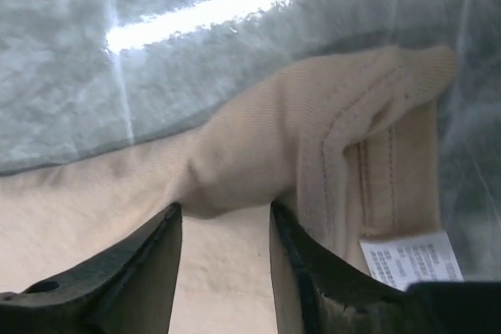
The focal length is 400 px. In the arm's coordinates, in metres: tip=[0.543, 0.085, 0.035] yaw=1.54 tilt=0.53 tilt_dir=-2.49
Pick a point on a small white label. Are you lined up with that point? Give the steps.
Small white label: pixel (403, 262)
Going straight down, the gripper lands at: (230, 204)
Offset right in the picture ≈ 0.064 m
Offset up in the picture ≈ -0.011 m
Picture right, in the arm's axes = (cos(yaw), sin(yaw)) = (cos(1.54), sin(1.54)) = (0.031, 1.000)
Picture up, in the arm's axes = (-sin(yaw), cos(yaw)) = (-1.000, 0.031)
Move = offset right × picture right + offset up × picture up = 0.064 × (0.031, 1.000) + (-0.011) × (-1.000, 0.031) = (0.013, 0.064) m
Target = tip + move = (0.543, 0.085) + (0.013, 0.064) = (0.556, 0.149) m
Length of the move = √(0.013² + 0.064²) = 0.065 m
Lined up (within 0.02 m)? 0.065 ≥ 0.02, so no
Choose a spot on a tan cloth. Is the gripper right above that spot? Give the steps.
Tan cloth: pixel (287, 141)
Going straight down, the gripper lands at: (230, 204)
Offset right in the picture ≈ 0.022 m
Offset up in the picture ≈ 0.032 m
Picture right, in the arm's axes = (cos(yaw), sin(yaw)) = (cos(1.54), sin(1.54)) = (0.031, 1.000)
Picture up, in the arm's axes = (-sin(yaw), cos(yaw)) = (-1.000, 0.031)
Move = offset right × picture right + offset up × picture up = 0.022 × (0.031, 1.000) + 0.032 × (-1.000, 0.031) = (-0.031, 0.023) m
Target = tip + move = (0.543, 0.085) + (-0.031, 0.023) = (0.512, 0.108) m
Length of the move = √((-0.031)² + 0.023²) = 0.039 m
Lined up (within 0.02 m)? 0.039 ≥ 0.02, so no
